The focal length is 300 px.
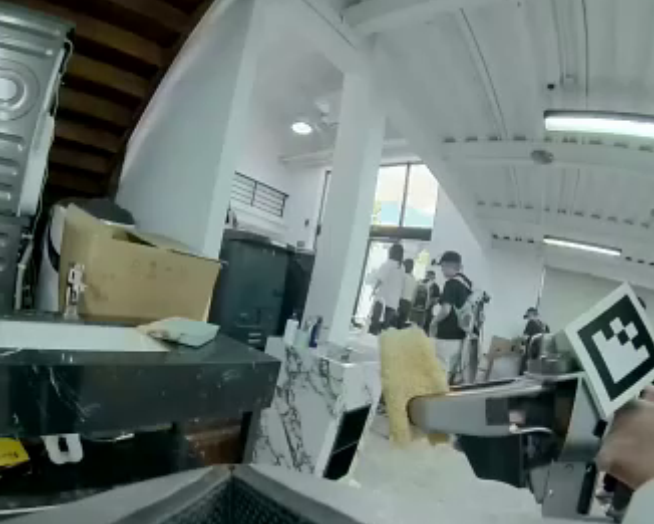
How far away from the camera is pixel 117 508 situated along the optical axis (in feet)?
0.16

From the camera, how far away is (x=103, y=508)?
0.157ft

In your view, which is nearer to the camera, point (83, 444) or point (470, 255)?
point (83, 444)

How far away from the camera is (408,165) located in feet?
17.48

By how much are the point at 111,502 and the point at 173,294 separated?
1.12 metres

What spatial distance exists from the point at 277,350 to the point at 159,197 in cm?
129.4

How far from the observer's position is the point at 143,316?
958 mm

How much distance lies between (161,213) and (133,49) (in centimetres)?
116.2

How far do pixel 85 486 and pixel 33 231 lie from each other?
1112 mm

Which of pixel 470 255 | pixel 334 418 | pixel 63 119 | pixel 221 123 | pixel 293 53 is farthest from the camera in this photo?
pixel 470 255

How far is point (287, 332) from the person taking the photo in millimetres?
1497

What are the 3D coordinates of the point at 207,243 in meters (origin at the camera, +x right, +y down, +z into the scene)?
(-0.568, -0.101, 1.404)

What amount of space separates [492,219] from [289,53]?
4084 millimetres

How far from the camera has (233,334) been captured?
1679mm

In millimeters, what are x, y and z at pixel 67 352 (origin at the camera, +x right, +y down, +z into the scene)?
(-512, 170, 437)

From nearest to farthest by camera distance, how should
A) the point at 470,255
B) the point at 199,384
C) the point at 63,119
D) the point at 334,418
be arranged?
the point at 199,384 < the point at 334,418 < the point at 63,119 < the point at 470,255

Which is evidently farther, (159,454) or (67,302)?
(159,454)

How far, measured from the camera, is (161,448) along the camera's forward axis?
874 mm

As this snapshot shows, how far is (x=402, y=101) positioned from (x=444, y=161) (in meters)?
1.21

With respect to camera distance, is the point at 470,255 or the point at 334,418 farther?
the point at 470,255

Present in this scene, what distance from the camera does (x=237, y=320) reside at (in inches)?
66.99

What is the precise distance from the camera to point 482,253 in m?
5.75

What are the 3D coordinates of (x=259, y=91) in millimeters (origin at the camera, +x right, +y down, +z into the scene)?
(-665, -2004, 3360)
